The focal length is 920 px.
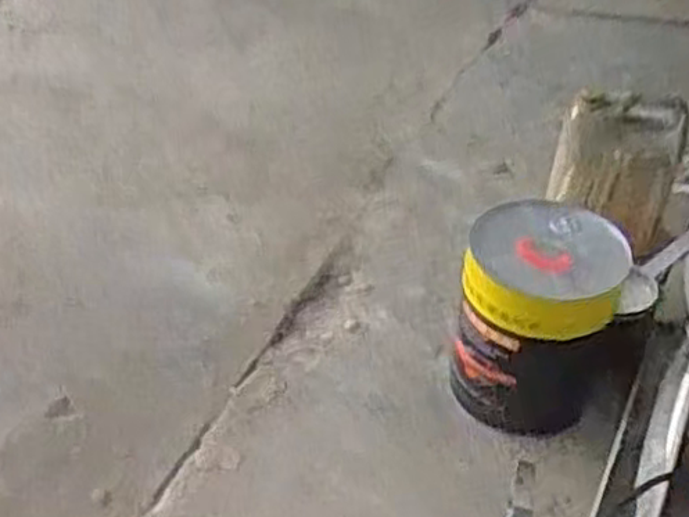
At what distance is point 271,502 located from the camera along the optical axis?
1590 mm

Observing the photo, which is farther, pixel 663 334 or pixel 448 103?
pixel 448 103

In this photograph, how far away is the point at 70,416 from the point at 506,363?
2.627ft

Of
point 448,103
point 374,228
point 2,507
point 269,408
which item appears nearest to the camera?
point 2,507

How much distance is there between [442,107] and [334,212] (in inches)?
21.86

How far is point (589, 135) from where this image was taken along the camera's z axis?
1.880 meters

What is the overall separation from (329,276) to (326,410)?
352 millimetres

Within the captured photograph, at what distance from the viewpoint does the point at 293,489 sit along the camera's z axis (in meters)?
1.606

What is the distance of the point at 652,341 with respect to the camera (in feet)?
5.140

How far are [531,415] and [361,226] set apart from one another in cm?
60.2

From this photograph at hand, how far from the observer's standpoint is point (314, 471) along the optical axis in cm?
163.2

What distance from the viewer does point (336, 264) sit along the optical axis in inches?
79.52

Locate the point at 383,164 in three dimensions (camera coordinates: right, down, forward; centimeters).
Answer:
(9.5, -23.1, 230.2)

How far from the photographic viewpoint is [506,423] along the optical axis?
1697 millimetres

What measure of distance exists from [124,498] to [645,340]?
0.929 meters

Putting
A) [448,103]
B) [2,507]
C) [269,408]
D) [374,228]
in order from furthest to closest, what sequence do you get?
1. [448,103]
2. [374,228]
3. [269,408]
4. [2,507]

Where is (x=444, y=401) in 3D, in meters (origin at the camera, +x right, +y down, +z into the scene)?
(0.189, 0.271, 1.755)

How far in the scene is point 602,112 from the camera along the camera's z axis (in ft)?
6.111

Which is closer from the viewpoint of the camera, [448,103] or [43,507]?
[43,507]

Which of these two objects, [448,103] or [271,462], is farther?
[448,103]

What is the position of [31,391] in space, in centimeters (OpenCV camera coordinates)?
(-59.3, 25.2, 171.1)

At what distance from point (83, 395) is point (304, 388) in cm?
41.9

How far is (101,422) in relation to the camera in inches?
66.14
